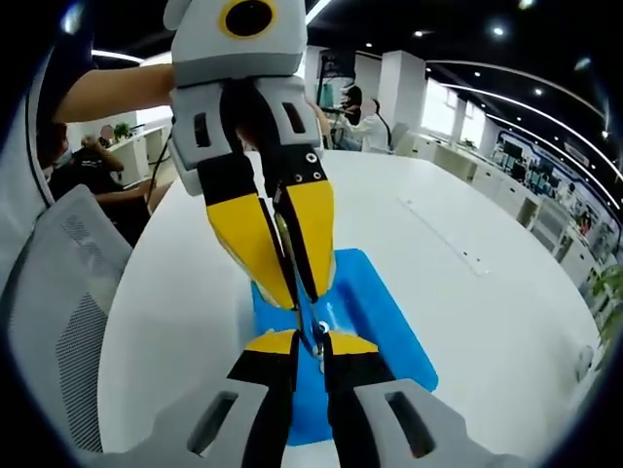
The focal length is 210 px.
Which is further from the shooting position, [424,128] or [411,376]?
[424,128]

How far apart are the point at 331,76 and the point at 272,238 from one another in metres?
2.104

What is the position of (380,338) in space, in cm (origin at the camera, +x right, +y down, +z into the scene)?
(6.7, 10.1, 18.2)

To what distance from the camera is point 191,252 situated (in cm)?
27.1

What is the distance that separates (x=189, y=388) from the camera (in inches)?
4.94

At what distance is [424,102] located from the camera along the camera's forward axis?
3553mm

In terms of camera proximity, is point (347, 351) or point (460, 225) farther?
point (460, 225)

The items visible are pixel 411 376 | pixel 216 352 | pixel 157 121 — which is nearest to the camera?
pixel 411 376

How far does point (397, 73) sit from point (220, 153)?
179.51 inches

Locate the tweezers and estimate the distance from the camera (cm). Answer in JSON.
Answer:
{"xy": [295, 262], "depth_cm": 8.6}

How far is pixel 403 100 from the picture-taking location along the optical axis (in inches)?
125.31

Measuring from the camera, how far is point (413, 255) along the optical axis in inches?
12.23

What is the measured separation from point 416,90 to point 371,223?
4542 millimetres

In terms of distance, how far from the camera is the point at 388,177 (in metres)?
0.611

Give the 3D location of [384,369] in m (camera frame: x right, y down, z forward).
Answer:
(0.028, 0.051, 0.066)

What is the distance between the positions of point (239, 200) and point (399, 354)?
0.582 ft

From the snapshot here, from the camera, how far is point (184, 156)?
72mm

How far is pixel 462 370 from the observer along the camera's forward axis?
0.152m
